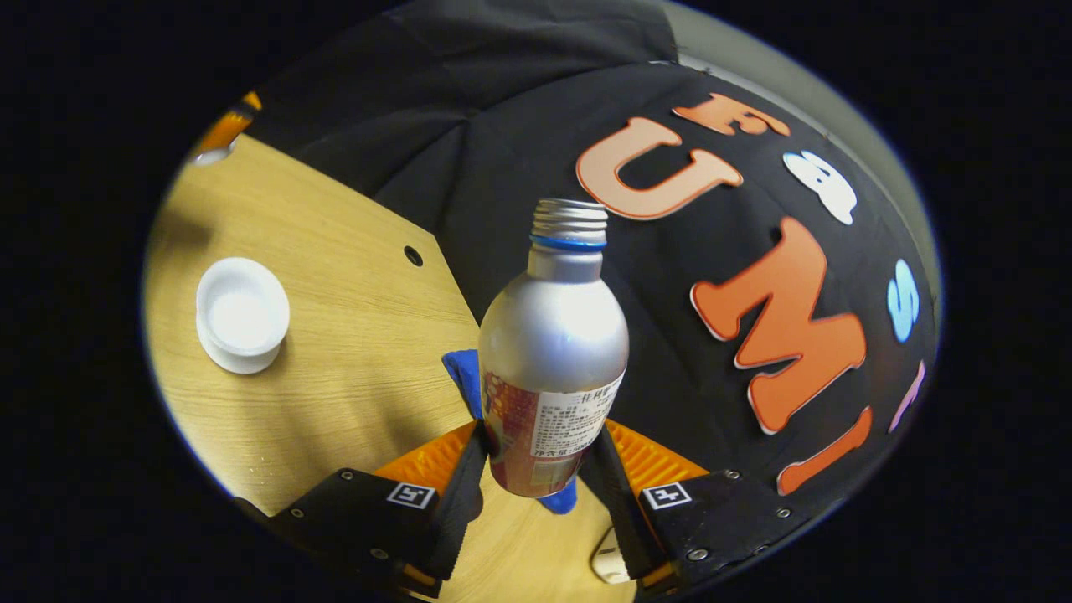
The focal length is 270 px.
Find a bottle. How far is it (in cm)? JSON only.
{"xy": [553, 351], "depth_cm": 8.1}
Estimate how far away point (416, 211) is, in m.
0.515
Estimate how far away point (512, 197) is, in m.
0.453
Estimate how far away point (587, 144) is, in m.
0.431
